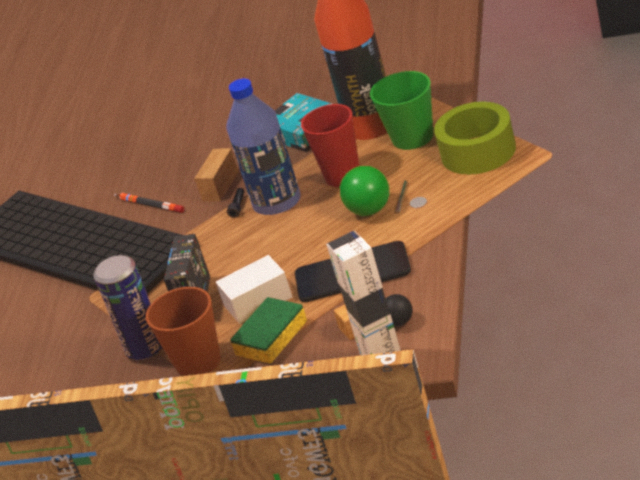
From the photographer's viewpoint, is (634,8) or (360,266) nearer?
(360,266)

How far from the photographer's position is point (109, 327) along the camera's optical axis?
2.310 metres

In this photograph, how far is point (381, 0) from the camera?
283.2cm

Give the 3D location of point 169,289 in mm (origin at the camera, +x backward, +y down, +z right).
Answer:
(-2240, 63, -190)

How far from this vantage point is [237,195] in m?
2.455

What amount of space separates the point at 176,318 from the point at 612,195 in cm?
179.3

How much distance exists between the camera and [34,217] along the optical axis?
2.535 m

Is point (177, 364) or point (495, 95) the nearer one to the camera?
point (177, 364)

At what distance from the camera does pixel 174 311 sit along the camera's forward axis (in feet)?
7.202

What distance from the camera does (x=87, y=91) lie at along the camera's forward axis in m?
2.830

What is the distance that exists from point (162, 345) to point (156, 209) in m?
0.390

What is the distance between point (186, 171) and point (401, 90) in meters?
0.337

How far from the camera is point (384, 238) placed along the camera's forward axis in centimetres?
231.5

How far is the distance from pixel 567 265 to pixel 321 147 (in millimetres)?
1359

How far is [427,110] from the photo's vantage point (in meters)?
2.438

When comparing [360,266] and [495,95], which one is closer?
[360,266]

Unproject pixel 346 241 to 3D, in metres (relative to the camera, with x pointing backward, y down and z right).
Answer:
(-2.021, 0.002, 0.030)
